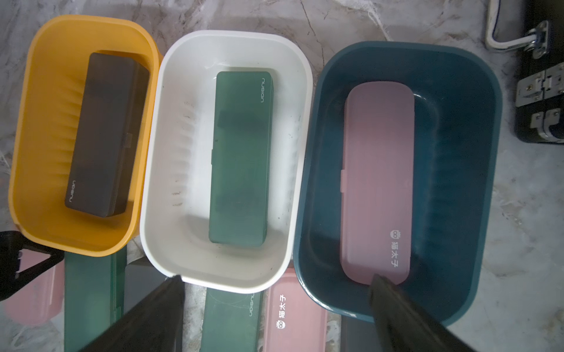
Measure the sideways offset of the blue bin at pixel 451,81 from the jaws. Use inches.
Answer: right 6.9 inches
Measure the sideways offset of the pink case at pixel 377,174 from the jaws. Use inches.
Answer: right 4.3 inches
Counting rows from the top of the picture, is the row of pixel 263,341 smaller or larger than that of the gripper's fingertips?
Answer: larger
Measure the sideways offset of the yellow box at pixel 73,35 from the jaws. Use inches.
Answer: left 9.9 inches
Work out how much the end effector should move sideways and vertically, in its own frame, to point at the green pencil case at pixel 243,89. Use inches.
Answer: left 1.7 inches, then up 2.7 inches
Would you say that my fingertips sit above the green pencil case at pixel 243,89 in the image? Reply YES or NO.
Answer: NO
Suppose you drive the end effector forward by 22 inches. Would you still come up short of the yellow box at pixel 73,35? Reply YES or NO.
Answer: NO
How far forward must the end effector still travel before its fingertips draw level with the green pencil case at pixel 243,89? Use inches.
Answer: 7.5 inches
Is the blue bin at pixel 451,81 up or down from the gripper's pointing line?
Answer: up
